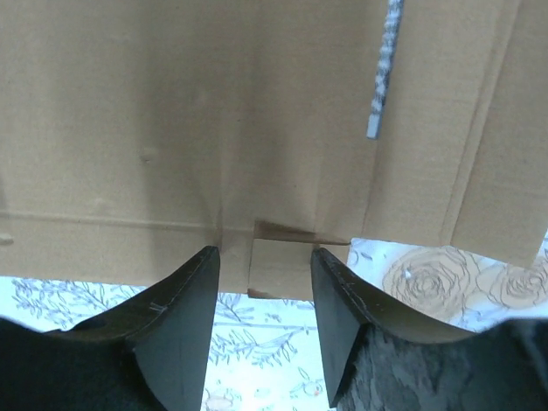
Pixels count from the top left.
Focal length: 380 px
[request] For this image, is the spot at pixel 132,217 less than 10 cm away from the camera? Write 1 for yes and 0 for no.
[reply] 0
